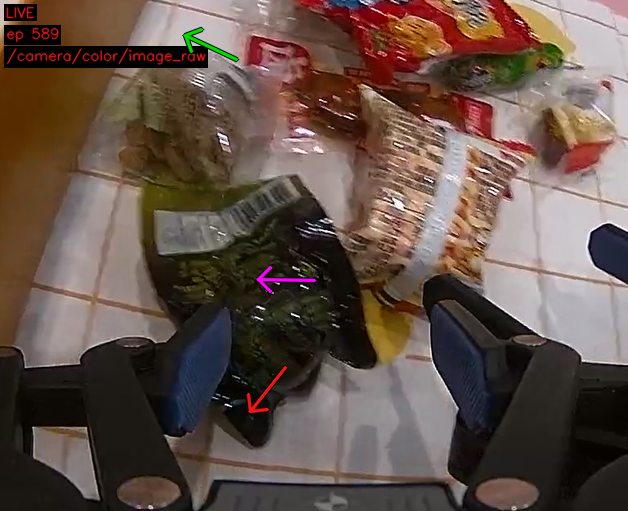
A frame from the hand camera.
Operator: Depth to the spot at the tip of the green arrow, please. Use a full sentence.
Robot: Relative to the camera, the spot at the tip of the green arrow sits at a depth of 267 millimeters.
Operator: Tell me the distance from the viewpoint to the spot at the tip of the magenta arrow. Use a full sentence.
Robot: From the look of it, the spot at the tip of the magenta arrow is 203 millimeters from the camera.
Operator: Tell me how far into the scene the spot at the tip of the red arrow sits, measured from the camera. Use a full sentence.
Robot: The camera is separated from the spot at the tip of the red arrow by 201 millimeters.
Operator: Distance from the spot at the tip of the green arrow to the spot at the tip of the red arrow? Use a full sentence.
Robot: The direct distance between the spot at the tip of the red arrow and the spot at the tip of the green arrow works out to 171 millimeters.
